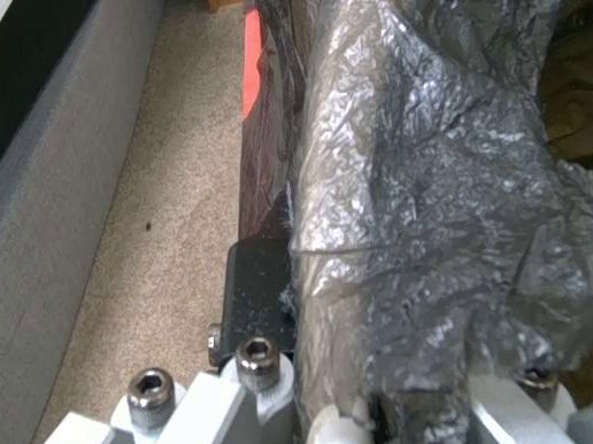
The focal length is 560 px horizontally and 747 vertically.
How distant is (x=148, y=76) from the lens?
35.92 inches

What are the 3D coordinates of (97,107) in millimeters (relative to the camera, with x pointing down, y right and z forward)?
(-109, -256, 692)

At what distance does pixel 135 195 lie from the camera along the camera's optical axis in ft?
2.512

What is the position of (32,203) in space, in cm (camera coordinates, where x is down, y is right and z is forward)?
(-1.4, -28.4, 58.1)

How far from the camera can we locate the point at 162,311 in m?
0.657

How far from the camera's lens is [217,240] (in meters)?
0.698

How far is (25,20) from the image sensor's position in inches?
22.16

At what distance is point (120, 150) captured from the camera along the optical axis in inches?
30.15

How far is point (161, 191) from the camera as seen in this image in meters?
0.762

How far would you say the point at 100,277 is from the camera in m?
0.703

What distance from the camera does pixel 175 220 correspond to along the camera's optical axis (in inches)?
28.65

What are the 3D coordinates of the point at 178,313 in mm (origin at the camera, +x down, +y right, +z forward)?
(81, -139, 649)
